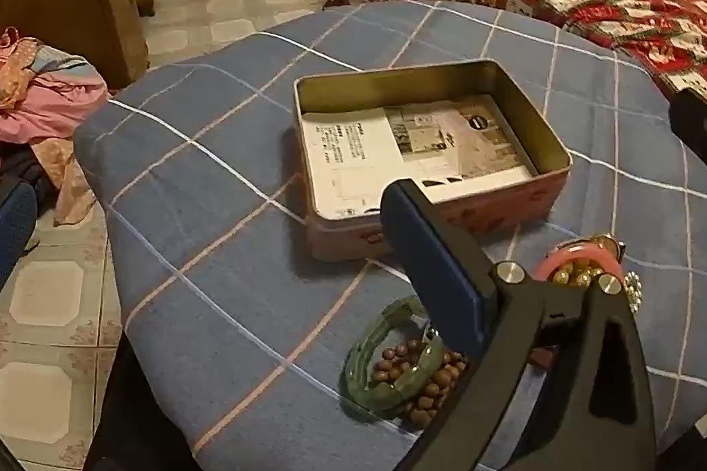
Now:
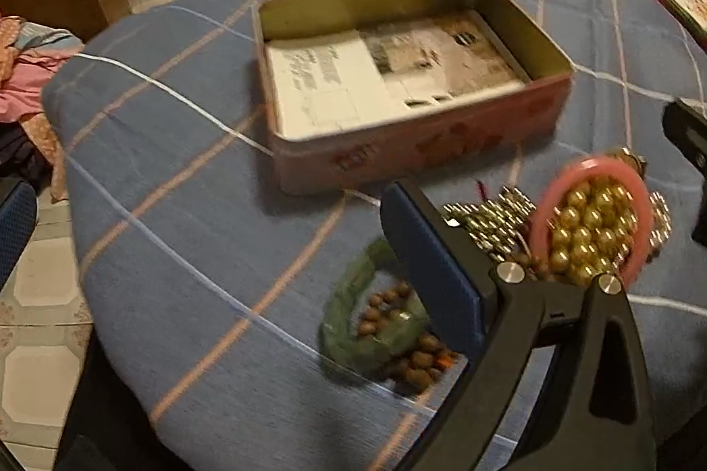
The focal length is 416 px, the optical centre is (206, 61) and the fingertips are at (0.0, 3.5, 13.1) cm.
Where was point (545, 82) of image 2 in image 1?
[545, 175]
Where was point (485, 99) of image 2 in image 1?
[493, 187]
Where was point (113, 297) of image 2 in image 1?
[160, 343]
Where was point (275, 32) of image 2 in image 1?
[310, 105]
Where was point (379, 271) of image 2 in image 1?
[392, 330]
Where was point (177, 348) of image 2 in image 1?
[220, 389]
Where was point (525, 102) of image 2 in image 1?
[526, 191]
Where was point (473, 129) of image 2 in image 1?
[479, 214]
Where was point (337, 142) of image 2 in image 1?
[366, 221]
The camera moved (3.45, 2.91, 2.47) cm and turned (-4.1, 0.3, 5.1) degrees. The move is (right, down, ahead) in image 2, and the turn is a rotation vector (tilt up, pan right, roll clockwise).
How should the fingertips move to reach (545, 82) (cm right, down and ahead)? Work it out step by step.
In image 1: (545, 175)
Lens distortion: too large to triangulate
Depth by eye ≈ 17.8 cm
Right of the camera ≈ 19.3 cm
Down from the camera ≈ 1.2 cm
From the fingertips = (right, down, depth) - fingertips = (19.3, 1.2, 17.8) - (0.0, 3.5, 13.1) = (19.3, -2.3, 4.7) cm
Between the fingers? no
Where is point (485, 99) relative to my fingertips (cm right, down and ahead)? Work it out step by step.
In image 1: (493, 187)
Lens distortion: too large to triangulate
Depth by eye ≈ 18.4 cm
Right of the camera ≈ 14.8 cm
Down from the camera ≈ 2.0 cm
From the fingertips = (right, down, depth) - fingertips = (14.8, 2.0, 18.4) - (0.0, 3.5, 13.1) = (14.8, -1.5, 5.3) cm
Between the fingers? no
